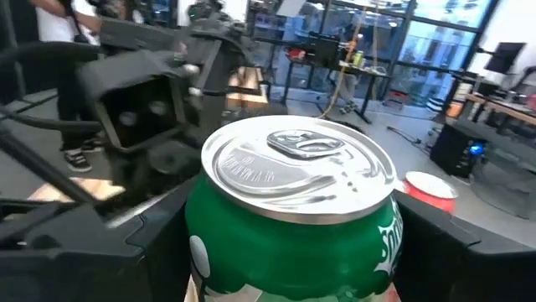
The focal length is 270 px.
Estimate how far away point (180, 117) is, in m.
0.180
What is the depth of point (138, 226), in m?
0.068
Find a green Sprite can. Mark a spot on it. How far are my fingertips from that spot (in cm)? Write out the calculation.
Where the fingertips would meet: at (293, 194), depth ≈ 10.9 cm
Green Sprite can: at (295, 221), depth ≈ 5.7 cm
Ahead = object depth − fingertip depth = 5.7 − 10.9 = -5.2 cm
Right of the fingertips ≈ -0.5 cm
Down from the fingertips ≈ -0.3 cm
Straight-line distance = √(ahead² + right² + down²) = √((-5.2)² + (-0.5)² + (-0.3)²) = 5.2 cm
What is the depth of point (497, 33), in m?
3.748
